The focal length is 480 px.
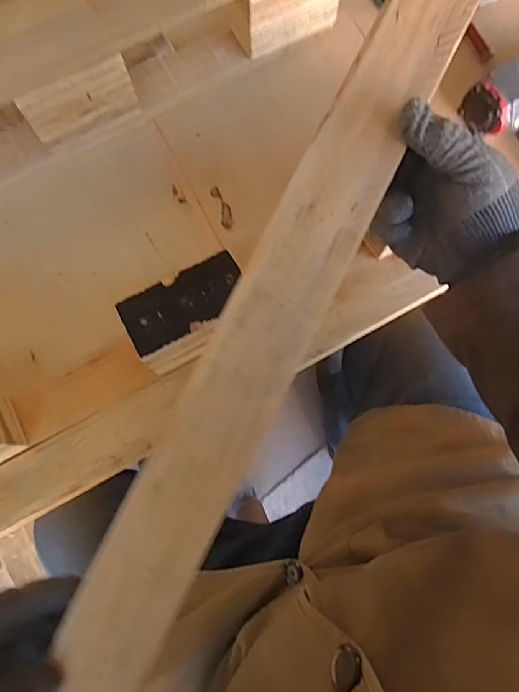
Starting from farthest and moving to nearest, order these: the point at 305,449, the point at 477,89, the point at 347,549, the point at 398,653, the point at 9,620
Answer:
the point at 305,449 > the point at 477,89 > the point at 347,549 > the point at 9,620 > the point at 398,653

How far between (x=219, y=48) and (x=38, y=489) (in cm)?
55.0

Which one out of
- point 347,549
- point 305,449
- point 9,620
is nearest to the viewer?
point 9,620

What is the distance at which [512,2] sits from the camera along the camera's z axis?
23.69 inches

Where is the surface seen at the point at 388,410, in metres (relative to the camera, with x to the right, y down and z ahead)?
(0.153, 0.077, 0.569)

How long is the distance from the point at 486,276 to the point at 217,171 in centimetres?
35.9

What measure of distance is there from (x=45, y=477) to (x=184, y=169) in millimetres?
382

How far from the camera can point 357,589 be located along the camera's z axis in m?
0.287

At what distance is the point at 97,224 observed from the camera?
558 millimetres

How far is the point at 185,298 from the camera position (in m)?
0.433

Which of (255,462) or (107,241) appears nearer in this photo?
(107,241)

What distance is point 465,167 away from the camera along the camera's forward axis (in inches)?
12.27

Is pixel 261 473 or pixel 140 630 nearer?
pixel 140 630

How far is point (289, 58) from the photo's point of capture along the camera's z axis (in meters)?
0.596

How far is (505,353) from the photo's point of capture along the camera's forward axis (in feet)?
1.113

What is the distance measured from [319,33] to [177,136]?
224 mm

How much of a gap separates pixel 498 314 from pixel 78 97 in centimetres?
46.6

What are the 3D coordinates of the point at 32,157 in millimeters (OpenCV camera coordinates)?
(-267, -220, 559)

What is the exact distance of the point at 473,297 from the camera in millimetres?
342

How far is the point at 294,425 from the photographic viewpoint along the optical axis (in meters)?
1.103

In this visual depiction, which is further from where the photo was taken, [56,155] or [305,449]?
[305,449]

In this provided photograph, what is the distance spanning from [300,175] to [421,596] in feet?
0.894

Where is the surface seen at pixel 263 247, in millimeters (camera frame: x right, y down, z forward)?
(2, -66, 320)
